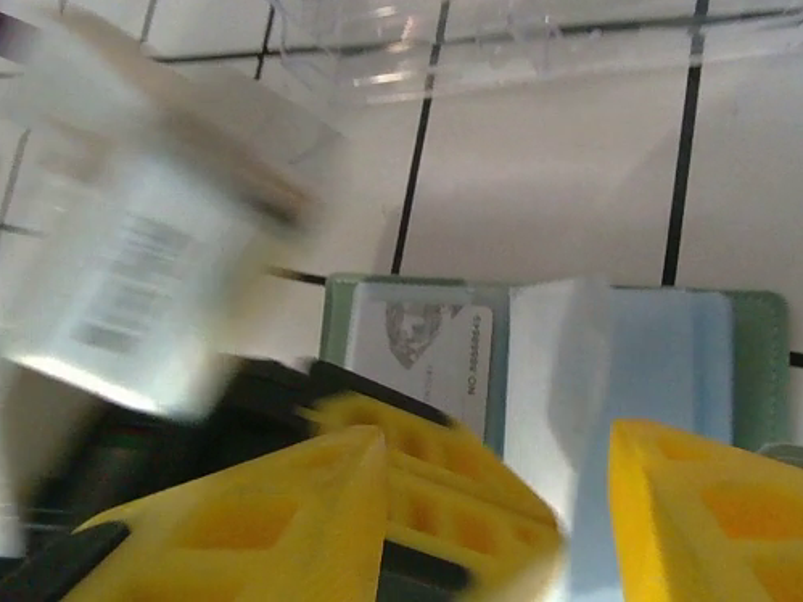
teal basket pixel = No teal basket in view
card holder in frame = Yes
